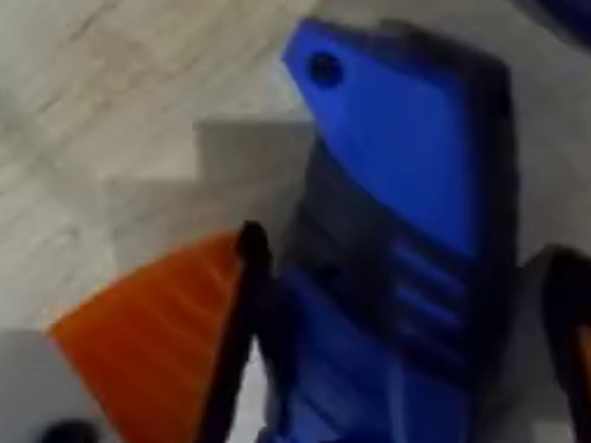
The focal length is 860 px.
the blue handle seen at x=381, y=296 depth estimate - 151 millimetres
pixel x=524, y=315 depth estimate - 205 millimetres
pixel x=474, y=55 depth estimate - 182 millimetres
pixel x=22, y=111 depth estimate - 202 millimetres
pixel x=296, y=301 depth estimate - 160 millimetres
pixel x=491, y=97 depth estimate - 144 millimetres
